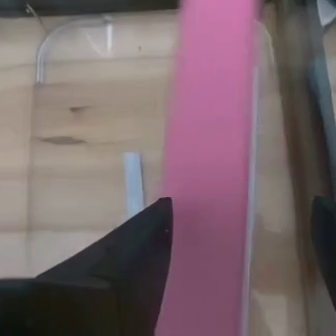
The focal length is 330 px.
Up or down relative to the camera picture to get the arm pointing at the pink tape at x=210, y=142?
up
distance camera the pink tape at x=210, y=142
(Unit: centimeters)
approximately 12.3 centimetres
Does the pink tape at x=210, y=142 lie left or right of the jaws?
left
